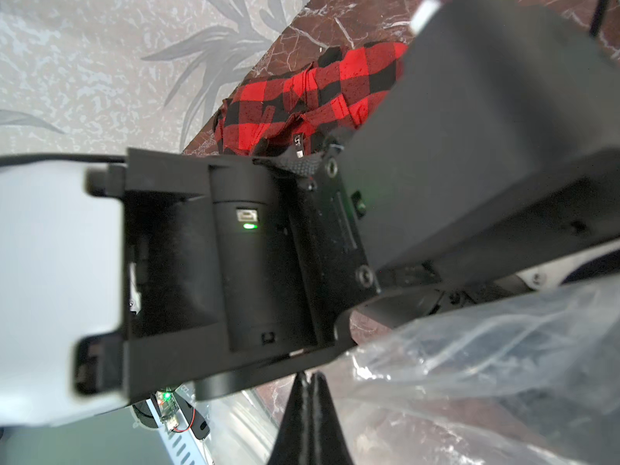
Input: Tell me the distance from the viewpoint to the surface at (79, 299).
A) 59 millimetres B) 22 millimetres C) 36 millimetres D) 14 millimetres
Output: A)
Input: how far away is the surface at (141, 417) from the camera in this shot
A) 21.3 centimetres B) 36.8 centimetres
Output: B)
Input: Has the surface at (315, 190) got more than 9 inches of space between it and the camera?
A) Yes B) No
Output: B)
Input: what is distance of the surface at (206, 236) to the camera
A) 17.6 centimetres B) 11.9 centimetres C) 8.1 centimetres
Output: C)
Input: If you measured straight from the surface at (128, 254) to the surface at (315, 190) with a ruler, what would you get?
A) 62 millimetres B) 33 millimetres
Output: A)
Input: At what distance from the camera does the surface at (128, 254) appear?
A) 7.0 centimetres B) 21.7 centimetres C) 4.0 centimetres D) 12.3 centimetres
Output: A)
